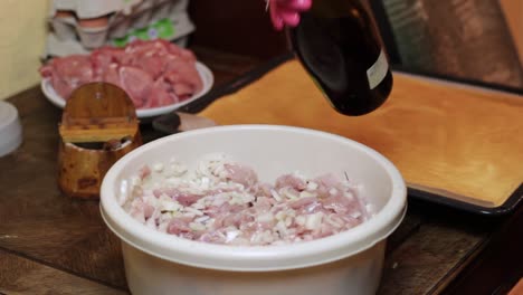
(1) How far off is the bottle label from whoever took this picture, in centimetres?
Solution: 115.7
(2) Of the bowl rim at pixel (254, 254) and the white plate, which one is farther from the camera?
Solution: white plate
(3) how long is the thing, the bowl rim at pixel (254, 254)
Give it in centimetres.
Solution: 25.3
